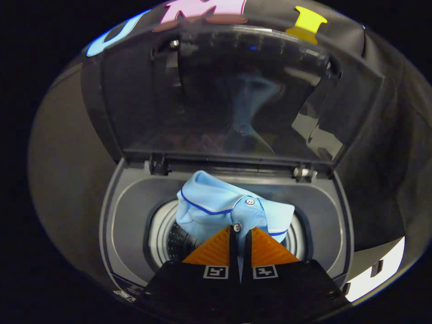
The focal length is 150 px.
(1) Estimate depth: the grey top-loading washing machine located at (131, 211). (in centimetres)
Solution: roughly 20.5 centimetres
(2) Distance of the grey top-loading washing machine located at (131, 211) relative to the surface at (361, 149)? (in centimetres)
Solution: roughly 82.2 centimetres
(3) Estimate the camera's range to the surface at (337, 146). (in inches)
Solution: roughly 7.1 inches
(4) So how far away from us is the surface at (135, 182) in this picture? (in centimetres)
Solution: roughly 20.7 centimetres
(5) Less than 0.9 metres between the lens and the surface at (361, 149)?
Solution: yes
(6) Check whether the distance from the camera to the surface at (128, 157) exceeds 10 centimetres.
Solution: yes
